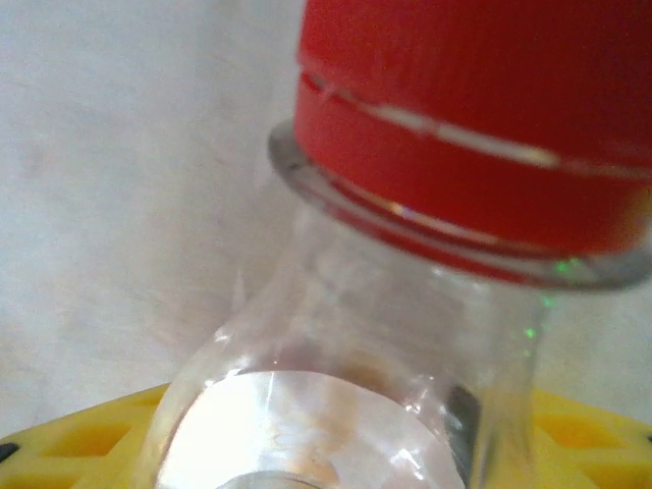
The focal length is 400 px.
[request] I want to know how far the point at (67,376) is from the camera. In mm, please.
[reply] 134 mm
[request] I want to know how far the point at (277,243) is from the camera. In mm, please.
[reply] 88 mm
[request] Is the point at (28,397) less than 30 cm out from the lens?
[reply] yes
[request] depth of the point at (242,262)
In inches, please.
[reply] 3.6 in
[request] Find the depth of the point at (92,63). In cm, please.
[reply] 8.0 cm
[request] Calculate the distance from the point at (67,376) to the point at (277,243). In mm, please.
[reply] 100 mm
